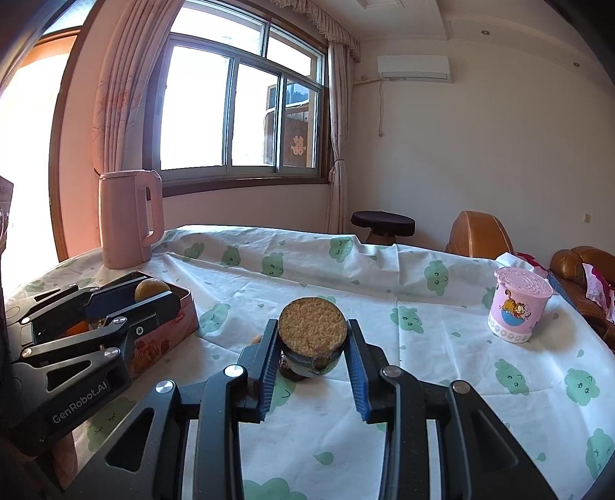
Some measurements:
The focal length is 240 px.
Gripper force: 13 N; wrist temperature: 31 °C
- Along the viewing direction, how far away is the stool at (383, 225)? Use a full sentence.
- The depth of the stool at (383, 225) is 1.93 m.
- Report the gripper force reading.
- 13 N
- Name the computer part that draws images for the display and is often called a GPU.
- Graphics processing unit
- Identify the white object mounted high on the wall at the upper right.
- It is a wall-mounted air conditioner.
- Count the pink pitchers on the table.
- One
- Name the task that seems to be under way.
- Picking up a small jar
